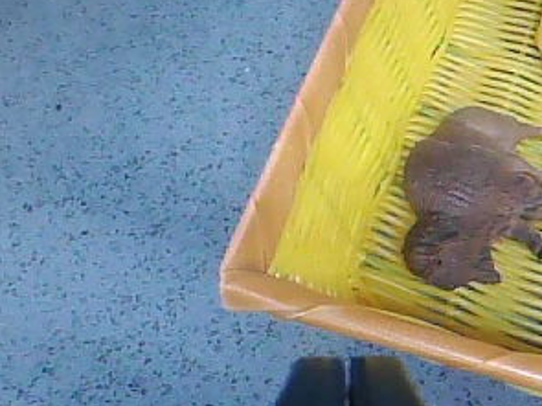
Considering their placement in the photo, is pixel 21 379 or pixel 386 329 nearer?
pixel 386 329

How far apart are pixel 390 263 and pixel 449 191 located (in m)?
0.04

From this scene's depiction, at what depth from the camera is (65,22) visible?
0.44 metres

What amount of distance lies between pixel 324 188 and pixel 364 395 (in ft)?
0.69

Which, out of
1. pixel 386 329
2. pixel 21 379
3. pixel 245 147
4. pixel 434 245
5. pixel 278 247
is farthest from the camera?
pixel 245 147

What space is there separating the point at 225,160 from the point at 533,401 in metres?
0.16

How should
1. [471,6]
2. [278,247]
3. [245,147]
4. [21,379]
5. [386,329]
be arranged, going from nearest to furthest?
[386,329] < [278,247] < [21,379] < [245,147] < [471,6]

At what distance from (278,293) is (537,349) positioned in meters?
0.11

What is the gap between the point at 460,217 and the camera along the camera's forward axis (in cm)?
31.9

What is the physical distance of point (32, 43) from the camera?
42.9cm

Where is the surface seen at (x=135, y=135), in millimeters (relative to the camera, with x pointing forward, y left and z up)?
(398, 58, 29)

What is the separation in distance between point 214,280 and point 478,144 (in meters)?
0.12

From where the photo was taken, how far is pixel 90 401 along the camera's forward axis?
33.3 centimetres

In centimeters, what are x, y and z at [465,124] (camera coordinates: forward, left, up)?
(34.8, -7.6, 3.1)

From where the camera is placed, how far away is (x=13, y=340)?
347 mm

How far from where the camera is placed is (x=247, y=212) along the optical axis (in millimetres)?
278

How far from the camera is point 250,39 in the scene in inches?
16.79

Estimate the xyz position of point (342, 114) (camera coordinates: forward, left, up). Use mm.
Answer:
(318, -25, 31)

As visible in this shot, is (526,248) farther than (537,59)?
No

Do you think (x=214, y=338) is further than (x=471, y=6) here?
No

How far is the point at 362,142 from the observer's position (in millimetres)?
335

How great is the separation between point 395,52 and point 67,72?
15.4 centimetres

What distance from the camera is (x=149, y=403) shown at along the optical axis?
1.085ft
